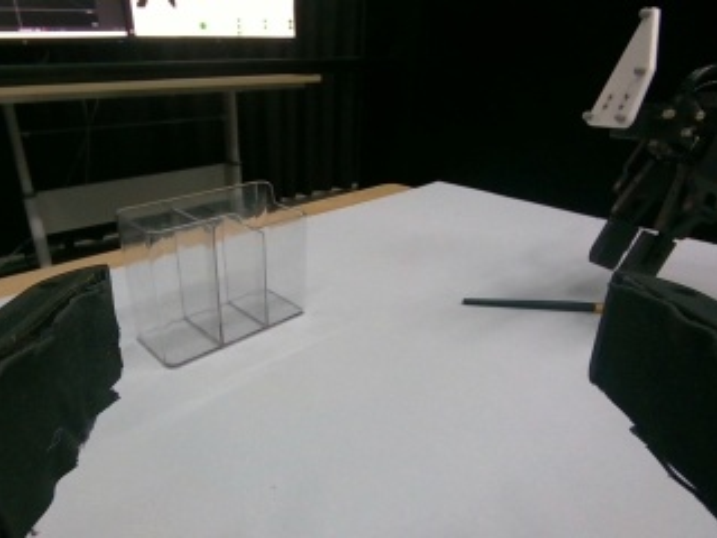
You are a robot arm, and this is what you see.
the organiser seen at (x=216, y=240) physical width (mm) ... 136
the organiser seen at (x=216, y=240) camera distance (mm) ... 330
the pencil seen at (x=505, y=303) depth (mm) ... 424
